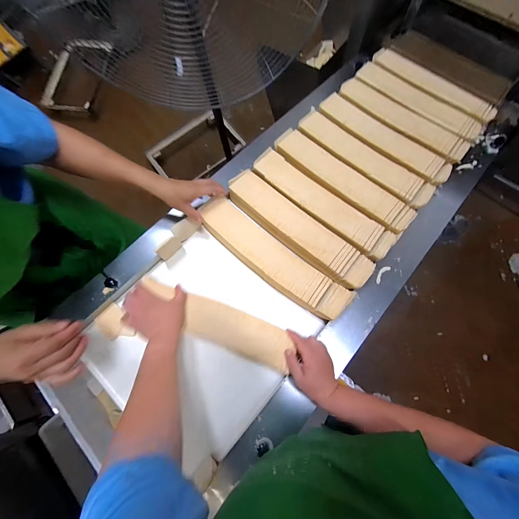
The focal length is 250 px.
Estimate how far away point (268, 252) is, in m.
0.541
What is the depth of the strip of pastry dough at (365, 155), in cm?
62.5
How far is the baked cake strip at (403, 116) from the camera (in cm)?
66.4
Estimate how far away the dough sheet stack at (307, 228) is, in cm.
57.5
